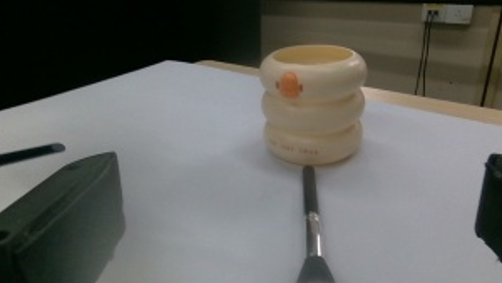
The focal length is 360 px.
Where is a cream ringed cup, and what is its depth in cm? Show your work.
Location: (313, 104)
Opposite edges: (261, 105), (363, 105)
Size in the image = 363 - 261 = 102 px
Actual size ≈ 9.7 cm
Distance from the camera = focal length × actual size / size in the image = 360 × 9.7 / 102 = 34.2 cm
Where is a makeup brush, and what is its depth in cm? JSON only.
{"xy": [310, 230], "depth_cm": 26.0}
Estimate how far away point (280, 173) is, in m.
0.35
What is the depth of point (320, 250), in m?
0.24
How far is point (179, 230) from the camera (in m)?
0.28
